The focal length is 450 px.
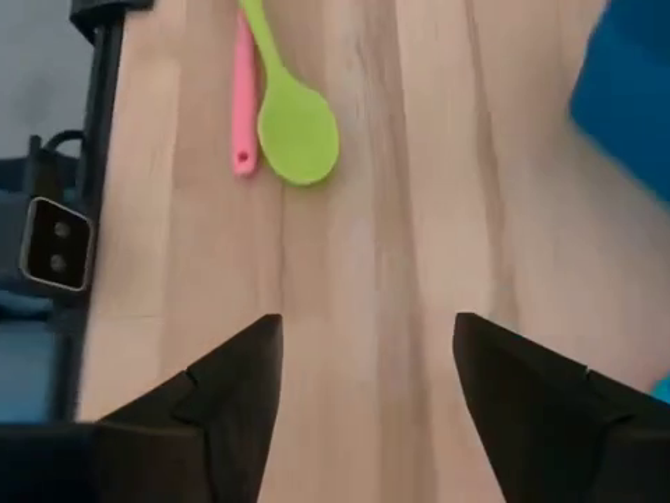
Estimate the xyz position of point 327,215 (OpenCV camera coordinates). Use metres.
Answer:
(-0.005, -0.020, 0.253)

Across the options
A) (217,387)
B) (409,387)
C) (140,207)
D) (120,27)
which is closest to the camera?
(217,387)

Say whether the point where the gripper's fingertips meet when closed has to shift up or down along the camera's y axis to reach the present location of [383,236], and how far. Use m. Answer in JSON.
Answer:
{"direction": "up", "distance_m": 0.027}

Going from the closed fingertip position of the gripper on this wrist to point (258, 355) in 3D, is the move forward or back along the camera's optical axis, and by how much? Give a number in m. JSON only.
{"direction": "back", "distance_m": 0.028}

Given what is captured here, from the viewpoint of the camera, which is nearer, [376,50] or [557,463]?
[557,463]

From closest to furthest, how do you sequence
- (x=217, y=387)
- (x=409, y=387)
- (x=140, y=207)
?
(x=217, y=387) < (x=409, y=387) < (x=140, y=207)

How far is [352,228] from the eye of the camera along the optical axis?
0.250 m

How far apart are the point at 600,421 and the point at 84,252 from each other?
0.259 m

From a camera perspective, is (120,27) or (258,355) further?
(120,27)

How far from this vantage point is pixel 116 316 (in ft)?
0.822

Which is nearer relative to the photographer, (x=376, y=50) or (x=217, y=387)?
(x=217, y=387)

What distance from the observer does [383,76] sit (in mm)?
274

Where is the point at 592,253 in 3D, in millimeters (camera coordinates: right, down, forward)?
(131, 1, 233)

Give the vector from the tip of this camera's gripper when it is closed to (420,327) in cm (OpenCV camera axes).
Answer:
(3.6, 2.0, 12.2)

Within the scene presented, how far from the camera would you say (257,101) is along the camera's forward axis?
10.93 inches

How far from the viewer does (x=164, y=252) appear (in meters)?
0.258

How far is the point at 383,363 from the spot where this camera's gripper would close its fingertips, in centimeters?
12.7

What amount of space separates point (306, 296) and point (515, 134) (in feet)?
0.484

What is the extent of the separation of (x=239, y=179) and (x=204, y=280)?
2.46 inches

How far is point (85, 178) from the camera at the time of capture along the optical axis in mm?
276

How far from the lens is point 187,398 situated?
6.4 cm

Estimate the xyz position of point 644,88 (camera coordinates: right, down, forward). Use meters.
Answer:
(0.134, -0.071, 0.198)

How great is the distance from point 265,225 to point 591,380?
204 millimetres

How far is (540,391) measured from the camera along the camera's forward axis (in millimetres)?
71

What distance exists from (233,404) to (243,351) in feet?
0.051

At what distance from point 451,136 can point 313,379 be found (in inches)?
6.09

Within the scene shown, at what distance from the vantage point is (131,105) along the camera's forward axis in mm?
289
